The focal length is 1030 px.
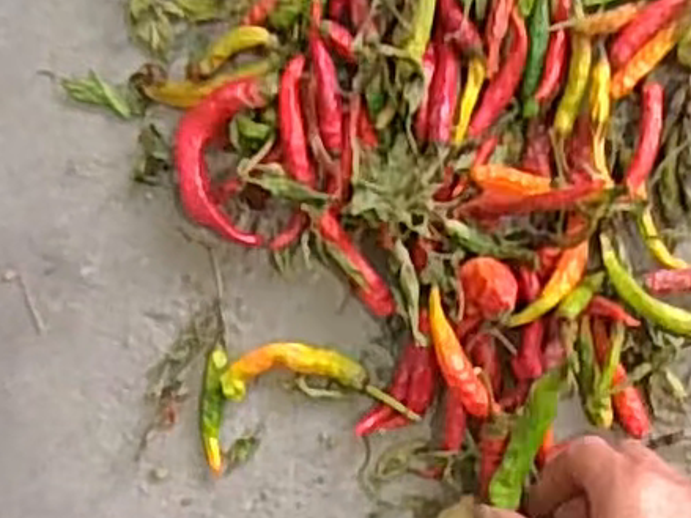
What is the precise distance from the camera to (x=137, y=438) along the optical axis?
52.4 cm

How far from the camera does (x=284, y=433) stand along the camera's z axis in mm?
516

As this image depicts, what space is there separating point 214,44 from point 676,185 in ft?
0.768

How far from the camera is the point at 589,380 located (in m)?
0.486

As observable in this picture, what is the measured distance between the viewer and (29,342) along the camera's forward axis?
1.772 ft

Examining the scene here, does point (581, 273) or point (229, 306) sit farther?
point (229, 306)

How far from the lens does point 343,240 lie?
19.74 inches

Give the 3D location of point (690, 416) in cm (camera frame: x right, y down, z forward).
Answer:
(16.4, 7.5, 48.2)

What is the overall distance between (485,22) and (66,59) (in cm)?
21.8

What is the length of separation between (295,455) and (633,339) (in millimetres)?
176

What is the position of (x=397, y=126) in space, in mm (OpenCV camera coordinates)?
(25, -62, 495)

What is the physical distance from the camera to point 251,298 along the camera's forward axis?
0.523m

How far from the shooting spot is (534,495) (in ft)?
1.531

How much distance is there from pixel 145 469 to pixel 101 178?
152 millimetres

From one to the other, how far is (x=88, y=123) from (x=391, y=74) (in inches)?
6.40

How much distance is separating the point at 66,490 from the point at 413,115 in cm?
26.2

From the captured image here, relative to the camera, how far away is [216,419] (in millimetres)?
516

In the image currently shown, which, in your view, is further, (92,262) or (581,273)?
(92,262)

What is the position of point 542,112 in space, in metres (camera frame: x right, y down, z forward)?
(0.094, -0.069, 0.498)

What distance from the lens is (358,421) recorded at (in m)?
0.506
